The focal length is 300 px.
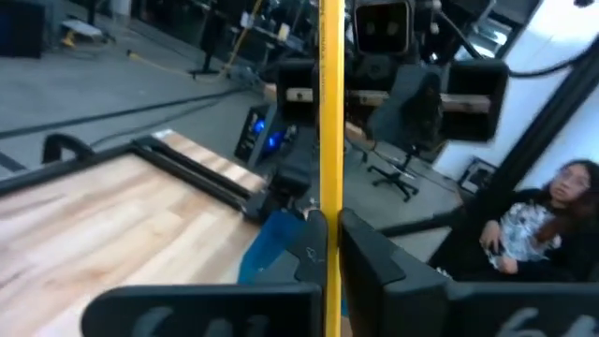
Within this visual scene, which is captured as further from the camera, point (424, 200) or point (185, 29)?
point (185, 29)

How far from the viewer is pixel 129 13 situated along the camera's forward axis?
4.924m

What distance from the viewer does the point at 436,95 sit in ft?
0.720

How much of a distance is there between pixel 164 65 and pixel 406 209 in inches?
153.55

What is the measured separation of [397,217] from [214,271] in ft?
8.901

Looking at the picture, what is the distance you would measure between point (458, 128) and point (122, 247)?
0.507 meters

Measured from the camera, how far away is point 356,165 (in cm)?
383.7

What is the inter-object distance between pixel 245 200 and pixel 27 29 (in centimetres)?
350.2

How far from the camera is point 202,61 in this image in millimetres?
5134

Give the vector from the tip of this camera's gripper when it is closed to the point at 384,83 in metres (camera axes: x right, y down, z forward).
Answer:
(0.057, -0.091, 0.139)

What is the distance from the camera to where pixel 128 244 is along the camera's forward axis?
49.4 cm

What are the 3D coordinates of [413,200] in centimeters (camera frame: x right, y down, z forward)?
(130.3, 34.8, 355.5)

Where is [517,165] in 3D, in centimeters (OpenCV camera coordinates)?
(36.3, -1.0, 50.7)

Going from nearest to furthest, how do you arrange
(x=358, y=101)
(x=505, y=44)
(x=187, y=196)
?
(x=358, y=101), (x=187, y=196), (x=505, y=44)

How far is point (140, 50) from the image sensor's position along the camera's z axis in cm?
458.1

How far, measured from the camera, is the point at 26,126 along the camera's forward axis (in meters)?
2.036

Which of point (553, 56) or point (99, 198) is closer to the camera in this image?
point (99, 198)

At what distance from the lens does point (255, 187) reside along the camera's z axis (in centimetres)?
80.3

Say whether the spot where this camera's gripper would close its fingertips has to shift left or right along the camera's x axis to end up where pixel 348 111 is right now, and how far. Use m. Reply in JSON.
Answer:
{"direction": "right", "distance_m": 0.031}

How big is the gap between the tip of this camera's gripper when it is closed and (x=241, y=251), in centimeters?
51.4

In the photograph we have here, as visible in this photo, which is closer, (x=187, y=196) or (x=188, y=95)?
(x=187, y=196)

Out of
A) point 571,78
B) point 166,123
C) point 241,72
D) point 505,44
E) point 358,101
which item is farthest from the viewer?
point 241,72

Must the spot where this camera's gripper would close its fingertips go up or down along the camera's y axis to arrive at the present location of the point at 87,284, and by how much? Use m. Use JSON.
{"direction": "down", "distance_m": 0.136}

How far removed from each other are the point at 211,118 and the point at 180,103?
0.414m

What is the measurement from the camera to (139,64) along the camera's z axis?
4.106 metres

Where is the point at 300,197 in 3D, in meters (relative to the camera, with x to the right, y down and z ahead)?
(-0.003, 0.057, 0.648)

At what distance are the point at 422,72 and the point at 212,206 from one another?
21.93 inches
